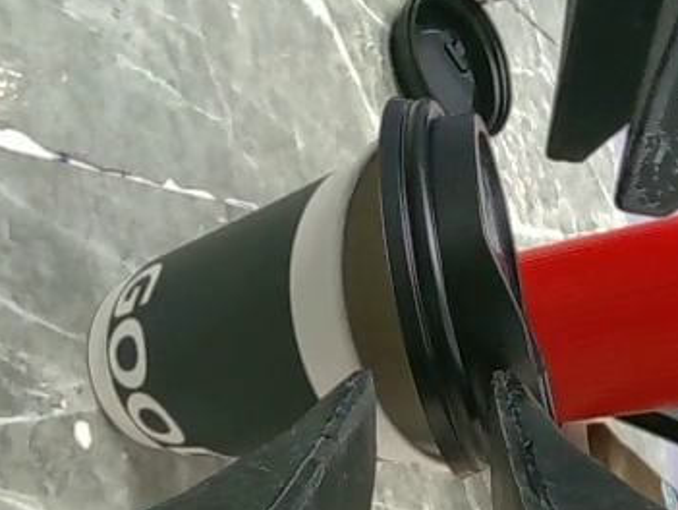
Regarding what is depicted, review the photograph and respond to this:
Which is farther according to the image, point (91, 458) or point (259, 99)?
point (259, 99)

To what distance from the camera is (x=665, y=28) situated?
14.1 cm

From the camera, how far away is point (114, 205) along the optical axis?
10.37 inches

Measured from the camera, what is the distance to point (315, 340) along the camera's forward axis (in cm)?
17.0

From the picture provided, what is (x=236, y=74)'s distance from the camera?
12.74 inches

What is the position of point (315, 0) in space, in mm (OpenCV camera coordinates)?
(-10, -123, 380)

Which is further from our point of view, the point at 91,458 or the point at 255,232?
the point at 91,458

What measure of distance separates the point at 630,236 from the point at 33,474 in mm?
296

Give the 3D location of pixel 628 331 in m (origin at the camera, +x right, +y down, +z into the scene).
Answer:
(0.143, 0.038, 0.360)

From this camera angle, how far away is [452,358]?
14.9 cm

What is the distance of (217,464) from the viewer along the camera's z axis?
0.268 m

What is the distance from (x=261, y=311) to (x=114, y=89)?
0.128 m

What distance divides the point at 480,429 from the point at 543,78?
0.507 metres

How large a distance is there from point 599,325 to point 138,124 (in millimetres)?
234

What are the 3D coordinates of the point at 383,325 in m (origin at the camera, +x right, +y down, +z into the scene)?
(0.009, 0.014, 0.154)

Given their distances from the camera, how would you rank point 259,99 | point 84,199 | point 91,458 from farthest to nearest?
point 259,99 > point 84,199 > point 91,458

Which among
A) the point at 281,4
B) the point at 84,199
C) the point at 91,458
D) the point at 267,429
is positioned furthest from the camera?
the point at 281,4

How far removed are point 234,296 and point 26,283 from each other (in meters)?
0.077

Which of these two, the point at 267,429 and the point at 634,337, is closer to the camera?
the point at 267,429

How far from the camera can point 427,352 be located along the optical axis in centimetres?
14.9

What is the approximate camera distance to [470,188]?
156 millimetres

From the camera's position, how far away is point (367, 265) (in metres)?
0.157

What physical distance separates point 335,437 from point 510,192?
42.2 centimetres
